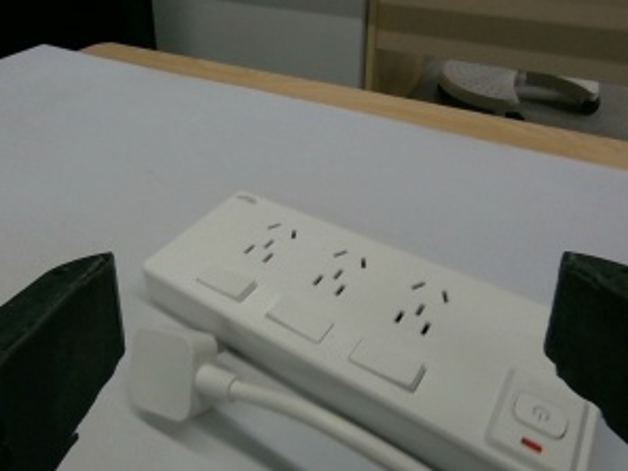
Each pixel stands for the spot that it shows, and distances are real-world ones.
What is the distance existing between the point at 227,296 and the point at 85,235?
13.6 centimetres

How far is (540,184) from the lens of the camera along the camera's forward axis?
336 mm

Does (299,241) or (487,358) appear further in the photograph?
(299,241)

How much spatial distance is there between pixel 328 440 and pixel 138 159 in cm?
27.9

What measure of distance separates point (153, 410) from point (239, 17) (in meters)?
1.621

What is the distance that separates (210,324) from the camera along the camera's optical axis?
0.227m

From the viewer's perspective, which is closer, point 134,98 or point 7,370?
point 7,370

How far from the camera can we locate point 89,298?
0.258ft

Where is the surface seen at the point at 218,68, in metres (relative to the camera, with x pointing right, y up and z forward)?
(-0.120, 0.211, 0.575)

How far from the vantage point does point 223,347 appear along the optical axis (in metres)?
0.227

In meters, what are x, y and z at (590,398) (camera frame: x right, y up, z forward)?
(0.049, -0.029, 0.083)

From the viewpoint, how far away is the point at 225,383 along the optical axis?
17.5cm

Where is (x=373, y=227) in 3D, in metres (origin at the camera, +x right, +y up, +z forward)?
(0.038, 0.005, 0.301)

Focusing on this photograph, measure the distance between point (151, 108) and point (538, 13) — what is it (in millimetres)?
1184

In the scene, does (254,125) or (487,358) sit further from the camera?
(254,125)

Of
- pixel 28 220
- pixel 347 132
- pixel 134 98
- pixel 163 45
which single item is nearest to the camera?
pixel 28 220

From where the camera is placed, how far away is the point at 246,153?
37.6 centimetres

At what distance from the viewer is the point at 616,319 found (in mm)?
78

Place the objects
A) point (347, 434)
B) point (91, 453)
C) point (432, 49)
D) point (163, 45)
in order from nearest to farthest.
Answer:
point (347, 434), point (91, 453), point (432, 49), point (163, 45)

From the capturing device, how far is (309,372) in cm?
19.7

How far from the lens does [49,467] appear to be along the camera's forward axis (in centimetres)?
6.6

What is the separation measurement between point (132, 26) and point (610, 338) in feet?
6.079

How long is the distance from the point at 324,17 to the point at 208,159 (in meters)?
1.251
